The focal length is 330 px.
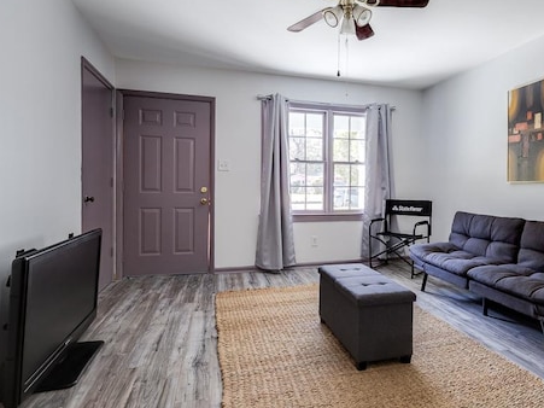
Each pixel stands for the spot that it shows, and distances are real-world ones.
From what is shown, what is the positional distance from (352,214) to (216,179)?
193 cm

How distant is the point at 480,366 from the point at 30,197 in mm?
2950

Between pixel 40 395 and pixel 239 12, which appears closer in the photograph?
pixel 40 395

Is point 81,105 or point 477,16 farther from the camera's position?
point 81,105

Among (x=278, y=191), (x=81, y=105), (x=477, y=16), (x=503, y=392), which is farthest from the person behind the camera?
(x=278, y=191)

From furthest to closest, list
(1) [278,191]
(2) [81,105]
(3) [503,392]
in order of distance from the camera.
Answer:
(1) [278,191]
(2) [81,105]
(3) [503,392]

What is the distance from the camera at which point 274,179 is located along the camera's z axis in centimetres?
420

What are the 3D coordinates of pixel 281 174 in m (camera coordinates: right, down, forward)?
(0.15, -0.39, 4.21)

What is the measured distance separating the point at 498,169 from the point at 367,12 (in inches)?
95.2

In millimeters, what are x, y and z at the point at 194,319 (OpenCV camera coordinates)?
(-611, 942, 2881)

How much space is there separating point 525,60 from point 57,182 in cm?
433

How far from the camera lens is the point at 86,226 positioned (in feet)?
10.9

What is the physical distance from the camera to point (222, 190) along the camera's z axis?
424cm

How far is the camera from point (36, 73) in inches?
88.9

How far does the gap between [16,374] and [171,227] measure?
2.63 metres

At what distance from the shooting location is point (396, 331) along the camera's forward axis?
199cm

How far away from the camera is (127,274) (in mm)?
4166

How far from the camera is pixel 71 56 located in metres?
2.80

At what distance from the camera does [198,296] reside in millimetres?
3451

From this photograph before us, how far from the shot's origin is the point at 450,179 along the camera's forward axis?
413 centimetres

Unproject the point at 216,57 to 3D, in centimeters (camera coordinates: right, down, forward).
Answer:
(-61, -168, 375)

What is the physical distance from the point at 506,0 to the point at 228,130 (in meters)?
3.14

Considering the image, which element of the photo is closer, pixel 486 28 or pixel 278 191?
pixel 486 28
